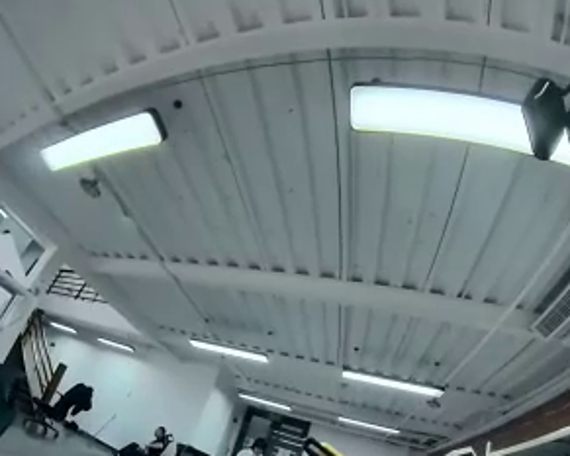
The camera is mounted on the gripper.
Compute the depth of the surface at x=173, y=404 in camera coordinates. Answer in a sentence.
Looking through the camera, the surface at x=173, y=404 is about 455.5 cm away.
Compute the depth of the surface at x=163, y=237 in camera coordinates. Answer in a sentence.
Looking through the camera, the surface at x=163, y=237 is about 306.4 cm away.
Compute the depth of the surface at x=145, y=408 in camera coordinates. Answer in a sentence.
Looking through the camera, the surface at x=145, y=408 is about 452.3 cm away.
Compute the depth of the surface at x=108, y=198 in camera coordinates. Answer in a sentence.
Looking through the camera, the surface at x=108, y=198 is about 281.0 cm away.
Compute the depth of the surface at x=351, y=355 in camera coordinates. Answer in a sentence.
Looking through the camera, the surface at x=351, y=355 is about 376.7 cm away.
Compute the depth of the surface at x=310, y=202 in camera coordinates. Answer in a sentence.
Looking through the camera, the surface at x=310, y=202 is about 227.1 cm away.
